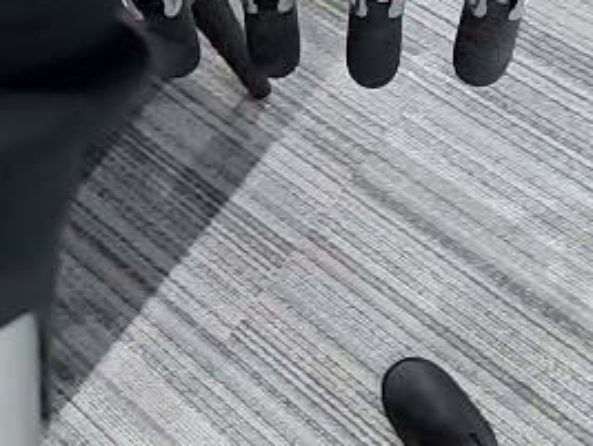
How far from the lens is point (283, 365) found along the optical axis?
2.041 feet

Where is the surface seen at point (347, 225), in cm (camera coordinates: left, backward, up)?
(-4.7, -64.4, -0.2)

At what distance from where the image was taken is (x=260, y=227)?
2.176 feet

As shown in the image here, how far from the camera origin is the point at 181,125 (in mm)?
714

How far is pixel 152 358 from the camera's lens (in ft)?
2.143

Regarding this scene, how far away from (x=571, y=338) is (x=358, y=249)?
196 millimetres

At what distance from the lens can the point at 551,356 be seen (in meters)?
0.573

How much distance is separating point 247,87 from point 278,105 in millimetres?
35

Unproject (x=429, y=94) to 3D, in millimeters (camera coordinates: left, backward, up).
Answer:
(-127, -662, 122)

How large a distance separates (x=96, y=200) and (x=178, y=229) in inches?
3.77

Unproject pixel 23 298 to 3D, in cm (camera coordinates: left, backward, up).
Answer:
(2.8, -7.1, -0.8)

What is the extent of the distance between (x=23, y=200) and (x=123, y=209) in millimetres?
654

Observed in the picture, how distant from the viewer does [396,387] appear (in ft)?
1.902

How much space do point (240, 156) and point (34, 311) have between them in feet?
2.029

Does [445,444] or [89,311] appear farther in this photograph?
[89,311]

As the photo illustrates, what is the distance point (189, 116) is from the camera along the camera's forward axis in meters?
0.714

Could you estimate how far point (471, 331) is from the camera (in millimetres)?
593

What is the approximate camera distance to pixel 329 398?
0.605 m

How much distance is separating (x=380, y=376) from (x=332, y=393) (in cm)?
4.5
